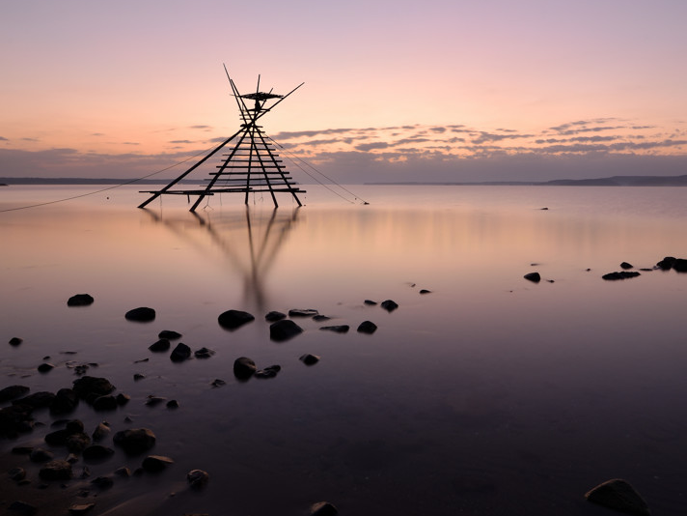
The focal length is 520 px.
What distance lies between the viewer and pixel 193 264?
20.5m

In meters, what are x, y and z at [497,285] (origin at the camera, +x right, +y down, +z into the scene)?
(4.94, 0.88, 16.60)

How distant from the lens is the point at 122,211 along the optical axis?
5467cm

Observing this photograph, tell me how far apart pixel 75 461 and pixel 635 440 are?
666cm

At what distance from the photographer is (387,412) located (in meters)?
7.35

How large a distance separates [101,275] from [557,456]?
16.0 metres

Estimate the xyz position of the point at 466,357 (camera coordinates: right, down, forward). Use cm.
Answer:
(229, 183, 969)

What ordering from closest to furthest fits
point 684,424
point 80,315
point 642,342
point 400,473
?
point 400,473 < point 684,424 < point 642,342 < point 80,315

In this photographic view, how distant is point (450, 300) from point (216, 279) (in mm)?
7739

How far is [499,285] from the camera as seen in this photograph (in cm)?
1662

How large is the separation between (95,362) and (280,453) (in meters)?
4.55

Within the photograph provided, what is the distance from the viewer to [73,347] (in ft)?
32.9

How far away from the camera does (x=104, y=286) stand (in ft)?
53.1

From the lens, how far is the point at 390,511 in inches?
204

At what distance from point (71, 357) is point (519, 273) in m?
14.5

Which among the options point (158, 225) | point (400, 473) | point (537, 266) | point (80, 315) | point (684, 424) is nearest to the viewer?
point (400, 473)

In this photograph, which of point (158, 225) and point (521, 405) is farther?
point (158, 225)

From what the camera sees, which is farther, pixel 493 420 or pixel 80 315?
pixel 80 315

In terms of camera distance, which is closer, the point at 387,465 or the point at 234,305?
the point at 387,465

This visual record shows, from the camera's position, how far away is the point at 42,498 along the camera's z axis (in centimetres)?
523

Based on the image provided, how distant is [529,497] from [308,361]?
15.1 ft

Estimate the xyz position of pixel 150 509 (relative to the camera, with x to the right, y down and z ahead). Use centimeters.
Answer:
(-183, 237, 512)

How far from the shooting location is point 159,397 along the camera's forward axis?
766cm
